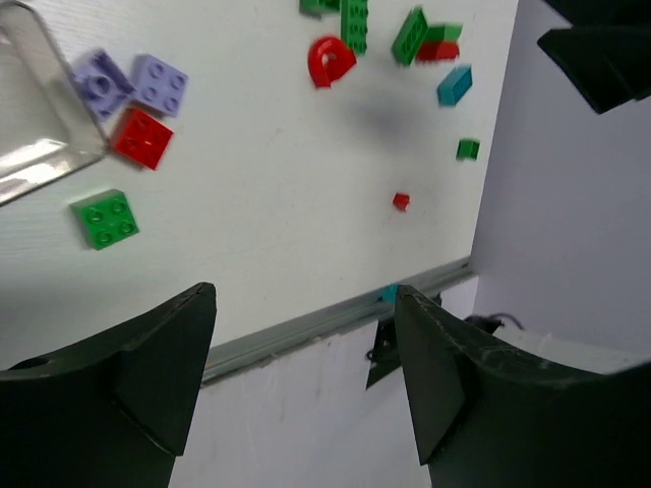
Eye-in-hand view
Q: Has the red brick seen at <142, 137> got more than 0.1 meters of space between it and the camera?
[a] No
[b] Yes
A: b
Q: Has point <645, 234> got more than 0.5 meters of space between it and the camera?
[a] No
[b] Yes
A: b
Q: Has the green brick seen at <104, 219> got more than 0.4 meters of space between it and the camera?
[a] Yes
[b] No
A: b
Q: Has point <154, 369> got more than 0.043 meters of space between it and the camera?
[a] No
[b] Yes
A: b
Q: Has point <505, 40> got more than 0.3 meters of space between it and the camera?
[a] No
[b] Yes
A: b
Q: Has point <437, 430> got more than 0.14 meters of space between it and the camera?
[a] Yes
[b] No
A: b
